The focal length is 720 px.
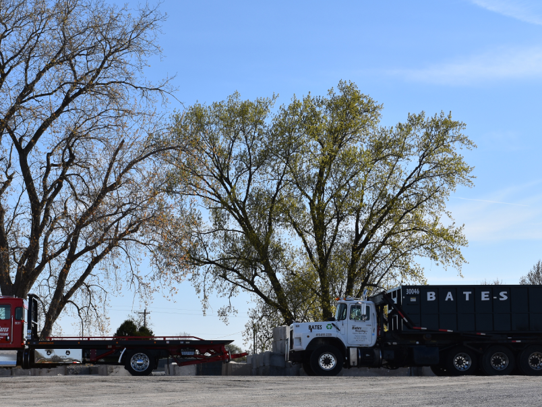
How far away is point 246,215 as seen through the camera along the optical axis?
37464 mm

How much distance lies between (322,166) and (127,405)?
2553cm

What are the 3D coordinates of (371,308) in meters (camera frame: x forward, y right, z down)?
(25.46, 3.52, 3.67)

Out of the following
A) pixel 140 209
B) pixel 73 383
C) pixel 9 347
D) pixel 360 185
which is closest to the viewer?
pixel 73 383

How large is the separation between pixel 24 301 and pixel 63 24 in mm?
11559

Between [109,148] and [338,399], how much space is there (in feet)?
60.3

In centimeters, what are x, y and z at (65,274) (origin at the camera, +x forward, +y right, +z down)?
(2831, -807, 277)

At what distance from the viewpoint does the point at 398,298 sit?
25.3 m

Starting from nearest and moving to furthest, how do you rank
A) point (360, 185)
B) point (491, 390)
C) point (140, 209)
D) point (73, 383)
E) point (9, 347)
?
point (491, 390) → point (73, 383) → point (9, 347) → point (140, 209) → point (360, 185)

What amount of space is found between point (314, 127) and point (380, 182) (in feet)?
14.8

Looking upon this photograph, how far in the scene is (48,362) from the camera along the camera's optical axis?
24437mm

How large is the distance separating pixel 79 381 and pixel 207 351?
5760 mm

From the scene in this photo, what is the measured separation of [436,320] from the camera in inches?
987

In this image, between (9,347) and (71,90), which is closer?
(9,347)

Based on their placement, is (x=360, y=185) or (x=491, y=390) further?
(x=360, y=185)

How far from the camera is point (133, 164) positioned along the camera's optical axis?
96.1 feet

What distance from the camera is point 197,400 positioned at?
1413 centimetres

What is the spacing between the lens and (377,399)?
45.3ft

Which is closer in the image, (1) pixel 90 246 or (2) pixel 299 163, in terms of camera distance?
(1) pixel 90 246

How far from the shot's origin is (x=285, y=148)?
37784 millimetres

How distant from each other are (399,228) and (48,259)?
60.4 feet

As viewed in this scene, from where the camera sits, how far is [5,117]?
28092 millimetres

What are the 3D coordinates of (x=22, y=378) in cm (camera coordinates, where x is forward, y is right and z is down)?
(2273, -782, 549)
